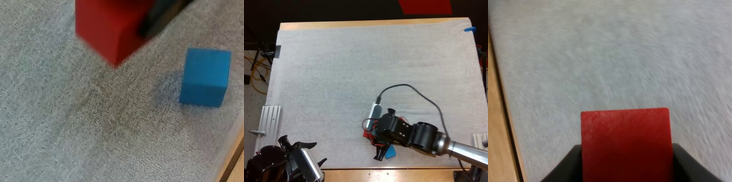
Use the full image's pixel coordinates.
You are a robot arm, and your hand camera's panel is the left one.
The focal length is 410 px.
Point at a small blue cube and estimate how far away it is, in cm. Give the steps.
Position in the image: (206, 76)
Edges: (202, 106), (208, 49)
Apparent span = √((208 − 202)² + (106 − 49)²) = 57 px
Actual span ≈ 5.5 cm
Distance from the camera = focal length × actual span / apparent span = 410 × 5.5 / 57 = 39.6 cm
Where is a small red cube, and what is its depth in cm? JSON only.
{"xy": [114, 13], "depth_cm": 23.7}
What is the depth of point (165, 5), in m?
0.223
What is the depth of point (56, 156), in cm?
41.5
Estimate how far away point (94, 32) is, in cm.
25.0
